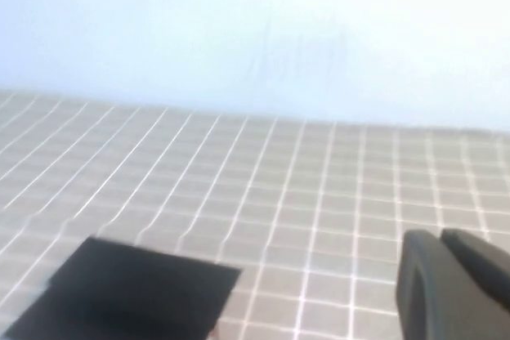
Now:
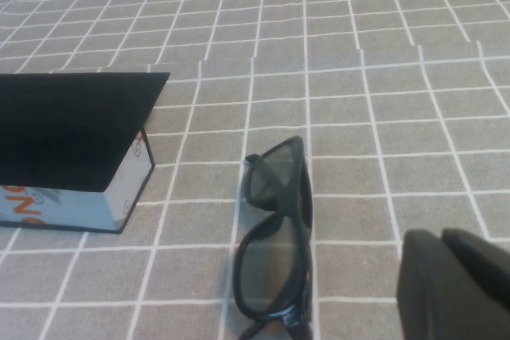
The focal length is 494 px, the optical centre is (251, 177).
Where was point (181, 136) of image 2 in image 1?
[241, 325]
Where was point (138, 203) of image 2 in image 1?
out of view
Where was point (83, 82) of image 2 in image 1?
[172, 267]
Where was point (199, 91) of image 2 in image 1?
[260, 278]
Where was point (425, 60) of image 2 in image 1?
hidden
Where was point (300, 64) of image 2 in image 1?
[349, 267]
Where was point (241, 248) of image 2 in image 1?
out of view
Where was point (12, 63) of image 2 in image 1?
[107, 210]
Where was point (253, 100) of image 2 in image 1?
[306, 298]
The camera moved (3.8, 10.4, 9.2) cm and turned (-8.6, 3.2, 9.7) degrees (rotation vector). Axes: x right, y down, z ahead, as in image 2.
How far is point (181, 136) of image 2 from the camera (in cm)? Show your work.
Match in image 1: (241, 325)
Lens distortion: small
With the camera's turn undone = (241, 325) rotated by (8.6, -3.2, -9.7) degrees = (232, 249)
Disparity in y = 249 - 136 = 113 px
Pixels from centre = 249 - 177 = 72 px
Depth = (focal length * move down - pixels from centre * move ahead) / disparity = (494 * 10.4 - 72 * 9.2) / 113 = (5137.6 - 662.4) / 113 = 4475.2 / 113 = 39.6 cm
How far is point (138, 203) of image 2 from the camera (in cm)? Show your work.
Match in image 1: out of view, so can't triangulate
Depth by eye ≈ 34.5 cm
